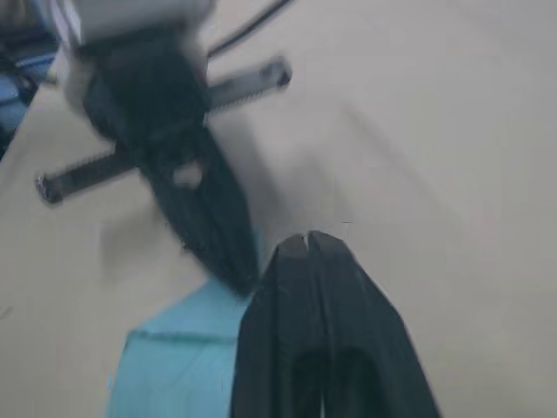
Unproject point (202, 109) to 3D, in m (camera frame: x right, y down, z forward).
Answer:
(-0.033, -0.042, 0.145)

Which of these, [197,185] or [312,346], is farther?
[197,185]

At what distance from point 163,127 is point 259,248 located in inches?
2.73

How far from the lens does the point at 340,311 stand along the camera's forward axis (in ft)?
0.21

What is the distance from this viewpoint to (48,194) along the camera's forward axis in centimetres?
14.7

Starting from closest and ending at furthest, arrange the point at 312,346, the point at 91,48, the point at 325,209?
1. the point at 312,346
2. the point at 91,48
3. the point at 325,209

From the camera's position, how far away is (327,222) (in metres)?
0.17

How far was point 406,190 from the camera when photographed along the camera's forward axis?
0.597 ft

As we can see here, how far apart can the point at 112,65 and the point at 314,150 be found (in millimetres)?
117

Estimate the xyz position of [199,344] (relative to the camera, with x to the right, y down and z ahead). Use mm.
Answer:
(-31, 55, 135)

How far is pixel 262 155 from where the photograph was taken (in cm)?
20.5

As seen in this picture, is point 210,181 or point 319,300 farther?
point 210,181

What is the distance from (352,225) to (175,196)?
86 millimetres

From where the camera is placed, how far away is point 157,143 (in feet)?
0.45

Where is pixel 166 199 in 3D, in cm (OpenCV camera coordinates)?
(-4.5, -0.3, 13.7)

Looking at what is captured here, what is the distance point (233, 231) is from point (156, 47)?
0.253 feet

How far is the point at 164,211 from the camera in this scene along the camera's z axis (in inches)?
5.41

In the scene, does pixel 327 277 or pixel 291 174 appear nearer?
pixel 327 277

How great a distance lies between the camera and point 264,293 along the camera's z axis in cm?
6.9

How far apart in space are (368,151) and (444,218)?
0.06 metres

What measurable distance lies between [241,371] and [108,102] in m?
0.11

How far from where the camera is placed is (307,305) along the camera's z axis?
0.06 metres

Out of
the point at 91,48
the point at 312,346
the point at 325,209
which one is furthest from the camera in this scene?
the point at 325,209
